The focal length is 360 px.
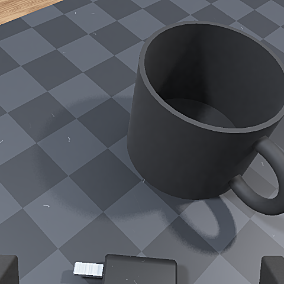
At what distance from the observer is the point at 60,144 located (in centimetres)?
25.5

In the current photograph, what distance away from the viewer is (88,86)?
290 mm

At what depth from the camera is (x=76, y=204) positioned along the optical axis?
0.23 metres

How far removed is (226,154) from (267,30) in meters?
0.22

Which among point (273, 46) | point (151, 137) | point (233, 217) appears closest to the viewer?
point (151, 137)

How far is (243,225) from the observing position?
23.6 centimetres

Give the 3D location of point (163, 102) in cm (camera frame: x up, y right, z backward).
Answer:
(2.1, 1.1, -18.8)

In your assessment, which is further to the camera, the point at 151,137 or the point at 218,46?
the point at 218,46

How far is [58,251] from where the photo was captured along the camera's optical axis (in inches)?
8.35

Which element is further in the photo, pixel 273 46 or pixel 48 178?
pixel 273 46

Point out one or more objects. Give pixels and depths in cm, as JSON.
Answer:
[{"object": "mug", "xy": [215, 95], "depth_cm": 27.9}]

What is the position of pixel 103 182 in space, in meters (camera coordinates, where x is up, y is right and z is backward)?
(-0.027, -0.026, -0.242)

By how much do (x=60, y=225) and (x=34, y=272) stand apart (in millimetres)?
30

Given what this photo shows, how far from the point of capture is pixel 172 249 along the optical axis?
0.724 feet

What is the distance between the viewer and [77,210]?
228 mm

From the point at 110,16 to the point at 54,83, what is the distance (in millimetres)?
103

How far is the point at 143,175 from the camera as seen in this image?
246mm

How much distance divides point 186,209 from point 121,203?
0.04 meters
